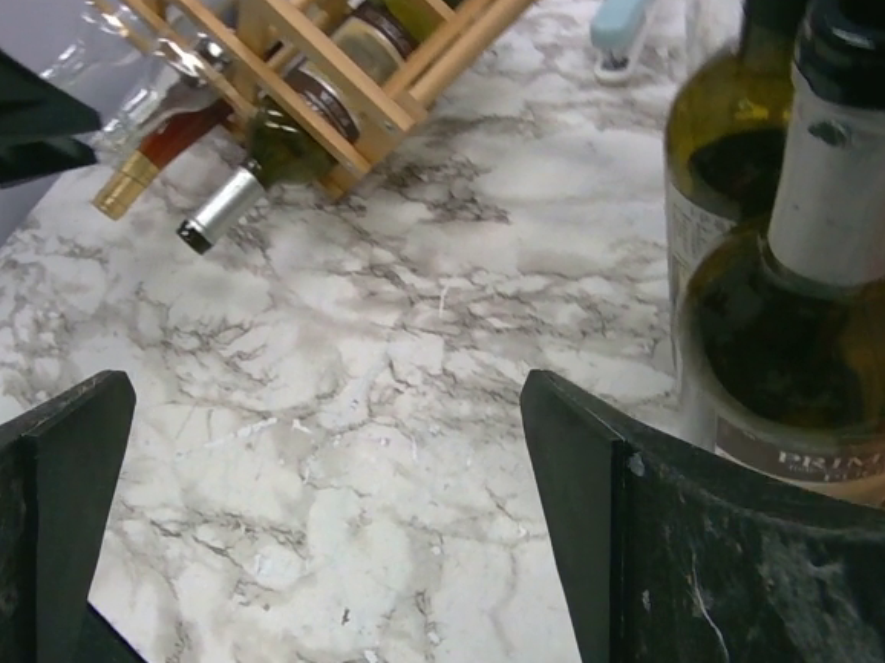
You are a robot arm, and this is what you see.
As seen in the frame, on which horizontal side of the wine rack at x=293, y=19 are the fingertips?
Right.
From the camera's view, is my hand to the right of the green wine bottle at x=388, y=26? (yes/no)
No.
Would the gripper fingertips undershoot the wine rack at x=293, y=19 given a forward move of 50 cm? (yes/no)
No.
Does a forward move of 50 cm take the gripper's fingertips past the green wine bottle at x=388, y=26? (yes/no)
Yes.
